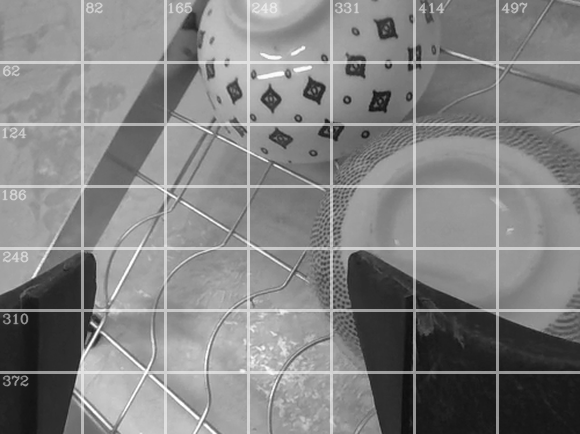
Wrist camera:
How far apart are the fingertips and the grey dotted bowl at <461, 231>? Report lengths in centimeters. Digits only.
7.4

